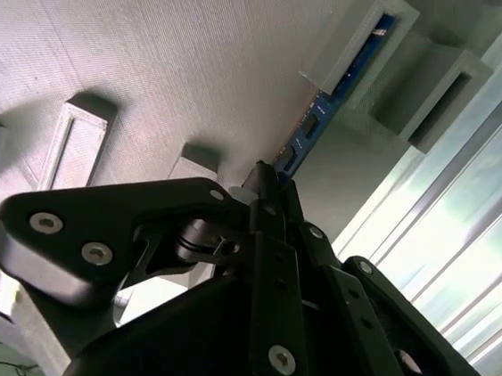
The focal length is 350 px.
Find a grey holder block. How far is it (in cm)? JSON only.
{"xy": [448, 76], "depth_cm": 12.2}
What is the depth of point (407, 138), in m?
0.134
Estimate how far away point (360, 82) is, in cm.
12.0
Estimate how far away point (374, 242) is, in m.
0.191
